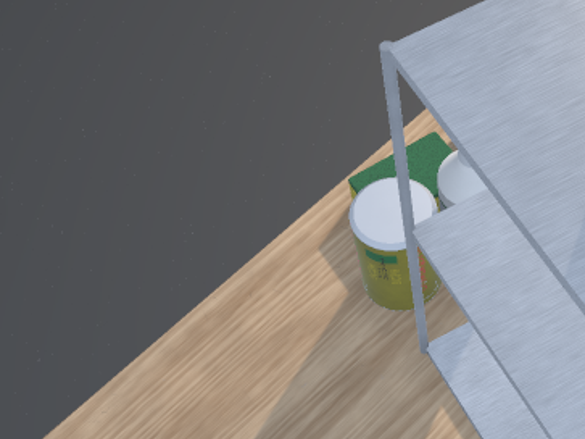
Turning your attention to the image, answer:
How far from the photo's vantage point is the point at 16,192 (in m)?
2.148

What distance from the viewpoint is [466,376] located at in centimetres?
84.0

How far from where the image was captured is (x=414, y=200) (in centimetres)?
82.8

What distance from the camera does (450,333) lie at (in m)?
0.866

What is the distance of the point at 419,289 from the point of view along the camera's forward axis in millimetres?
779

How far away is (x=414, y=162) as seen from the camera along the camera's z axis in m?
0.943

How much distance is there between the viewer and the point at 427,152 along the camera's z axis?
94.7 centimetres

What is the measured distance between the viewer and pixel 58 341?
1922 millimetres
